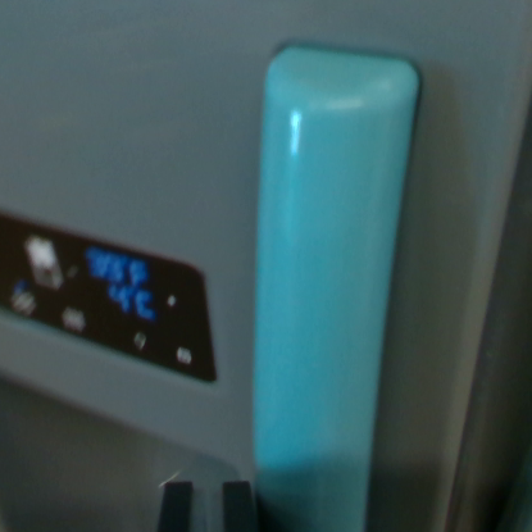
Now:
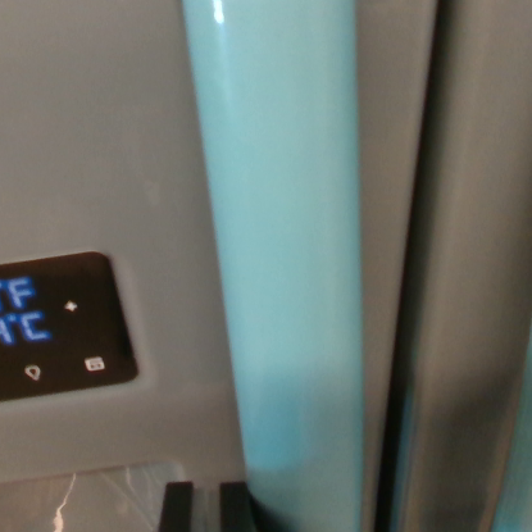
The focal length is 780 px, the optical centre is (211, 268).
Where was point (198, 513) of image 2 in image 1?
on the gripper
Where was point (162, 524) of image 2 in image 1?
on the gripper
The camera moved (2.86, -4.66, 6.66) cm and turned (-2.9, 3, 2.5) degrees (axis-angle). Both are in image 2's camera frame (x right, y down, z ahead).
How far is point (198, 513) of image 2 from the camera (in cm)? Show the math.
Same point in image 1: it moves with the camera, so can't triangulate
Depth by eye ≈ 13.7 cm
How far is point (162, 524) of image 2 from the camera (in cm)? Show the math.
Same point in image 1: it moves with the camera, so can't triangulate
Depth by eye ≈ 13.1 cm
